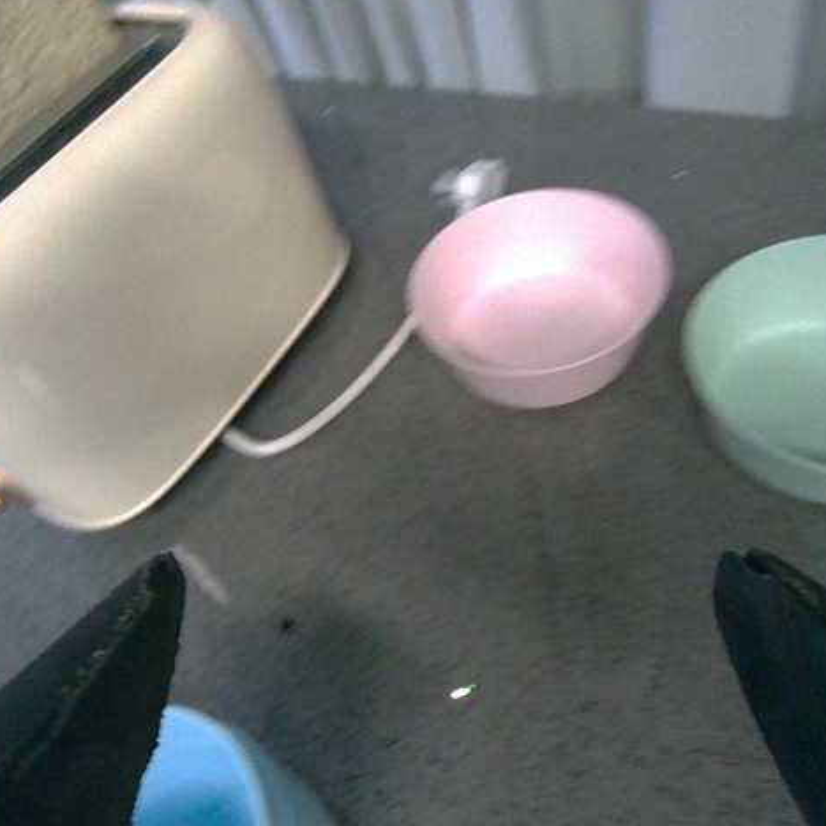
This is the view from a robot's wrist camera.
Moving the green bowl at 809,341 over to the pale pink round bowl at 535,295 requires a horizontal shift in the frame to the left.
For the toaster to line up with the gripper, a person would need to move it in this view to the right.
